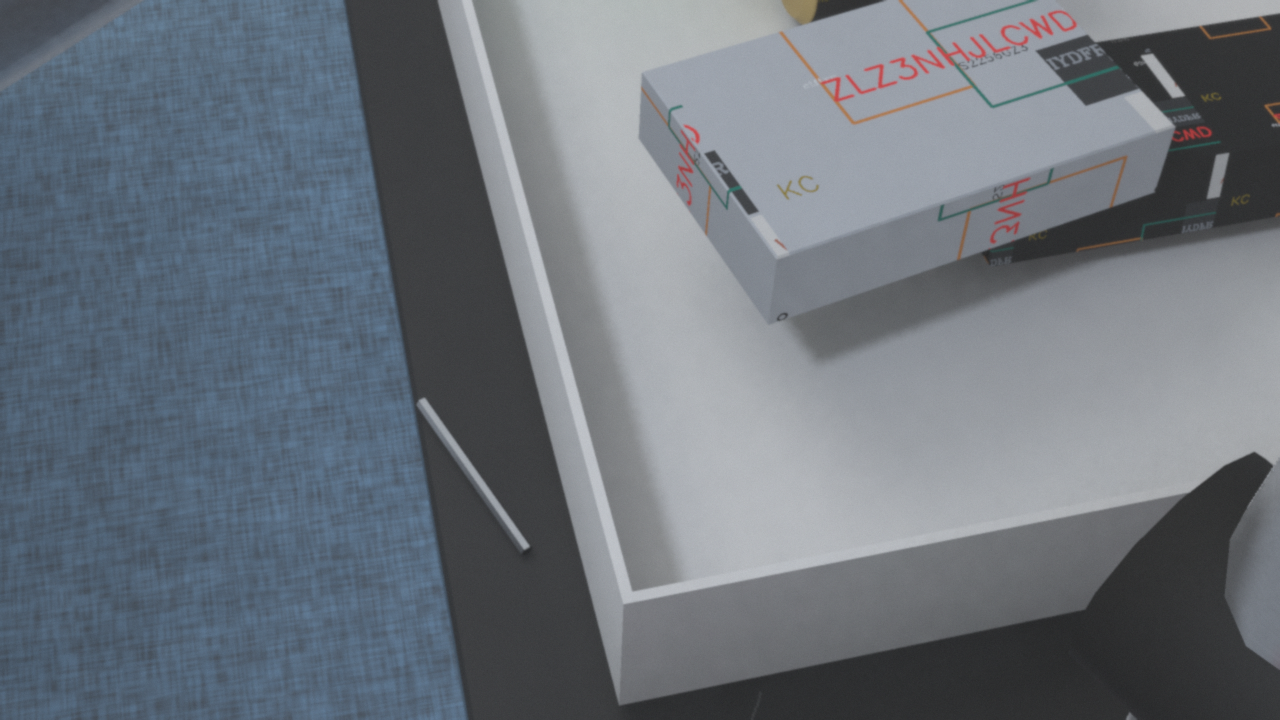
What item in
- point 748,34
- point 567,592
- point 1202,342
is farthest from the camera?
point 748,34

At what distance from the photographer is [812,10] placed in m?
0.91

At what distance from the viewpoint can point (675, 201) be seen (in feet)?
2.86

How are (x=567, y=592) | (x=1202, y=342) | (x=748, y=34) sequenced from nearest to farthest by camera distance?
(x=567, y=592) → (x=1202, y=342) → (x=748, y=34)

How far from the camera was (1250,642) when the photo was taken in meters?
0.50

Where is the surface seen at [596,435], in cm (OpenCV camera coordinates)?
(-1.7, 3.0, 79.7)

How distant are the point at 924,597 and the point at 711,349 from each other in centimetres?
15.6

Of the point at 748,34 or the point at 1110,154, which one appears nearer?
the point at 1110,154

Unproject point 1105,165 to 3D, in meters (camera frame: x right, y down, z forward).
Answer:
(0.181, -0.076, 0.777)

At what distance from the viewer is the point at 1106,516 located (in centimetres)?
70.3

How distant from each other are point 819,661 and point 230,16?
148.7 centimetres

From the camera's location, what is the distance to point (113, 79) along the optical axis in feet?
6.59

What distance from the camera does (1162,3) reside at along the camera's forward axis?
953 millimetres

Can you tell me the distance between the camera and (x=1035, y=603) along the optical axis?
2.445ft

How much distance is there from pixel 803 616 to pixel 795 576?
1.22 inches

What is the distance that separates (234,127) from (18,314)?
0.29 meters

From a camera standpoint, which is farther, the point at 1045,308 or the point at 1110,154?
the point at 1045,308

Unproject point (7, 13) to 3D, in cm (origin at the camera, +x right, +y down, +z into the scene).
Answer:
(-5.5, -3.0, 17.5)

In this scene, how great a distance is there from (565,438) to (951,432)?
162 mm

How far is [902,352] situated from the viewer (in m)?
0.83

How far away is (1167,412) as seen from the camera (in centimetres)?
81.1

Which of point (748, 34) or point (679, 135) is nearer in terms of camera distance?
point (679, 135)

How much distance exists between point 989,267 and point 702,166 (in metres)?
0.16
